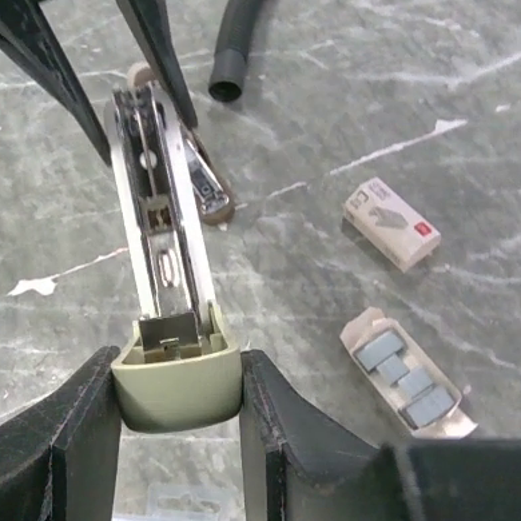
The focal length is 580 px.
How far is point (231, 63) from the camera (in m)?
0.411
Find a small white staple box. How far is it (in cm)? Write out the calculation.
Location: (402, 234)
Edge pixels: (354, 191), (426, 256)
Apparent size = sqrt((426 - 354)^2 + (256 - 191)^2) = 97 px
Physical size: about 5.7 cm
Depth = focal length * physical size / apparent size = 580 * 5.7 / 97 = 34.1 cm
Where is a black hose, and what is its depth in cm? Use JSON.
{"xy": [237, 52], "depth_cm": 41.7}
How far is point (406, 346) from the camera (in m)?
0.327
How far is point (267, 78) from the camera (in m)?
0.430
